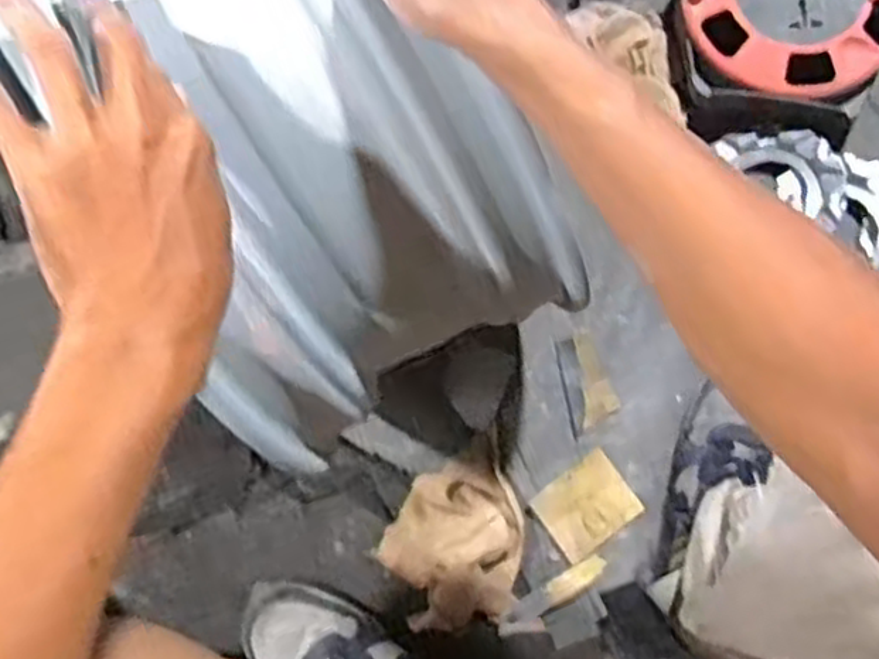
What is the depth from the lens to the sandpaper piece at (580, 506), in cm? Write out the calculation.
Opposite edges: (549, 536), (623, 478)
Actual span parallel to the image plane ≈ 8.3 cm
Span in the image = √((623 − 549)² + (536 − 478)²) = 94 px
Focal length ≈ 930 px
Depth = focal length × actual span ÷ span in the image = 930 × 8.3 ÷ 94 = 82.1 cm
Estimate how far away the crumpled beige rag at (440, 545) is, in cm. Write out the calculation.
Opposite edges: (452, 460), (451, 631)
Actual span parallel to the image plane ≈ 14.6 cm
Span in the image = √((452 − 451)² + (631 − 460)²) = 171 px
Depth = focal length × actual span ÷ span in the image = 930 × 14.6 ÷ 171 = 79.4 cm
